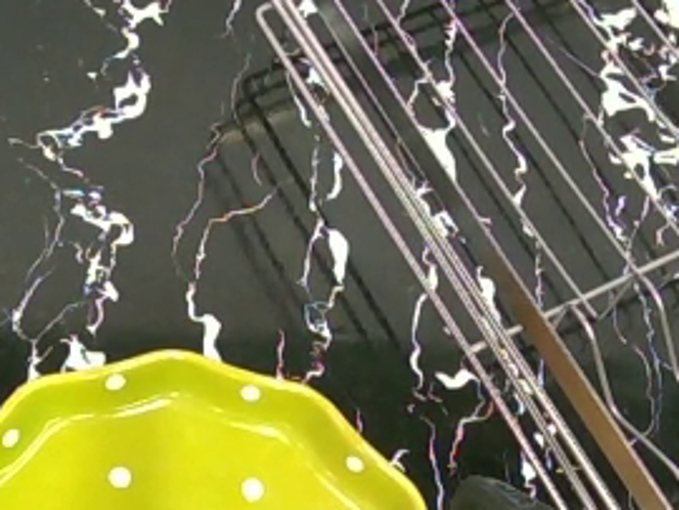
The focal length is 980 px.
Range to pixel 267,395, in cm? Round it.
It's roughly 35 centimetres from the lens.

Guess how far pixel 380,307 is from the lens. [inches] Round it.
18 inches.

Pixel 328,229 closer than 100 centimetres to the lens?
yep

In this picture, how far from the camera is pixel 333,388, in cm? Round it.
43 centimetres.

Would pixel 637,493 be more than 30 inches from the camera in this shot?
nope

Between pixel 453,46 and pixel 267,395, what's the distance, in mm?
About 251 millimetres.

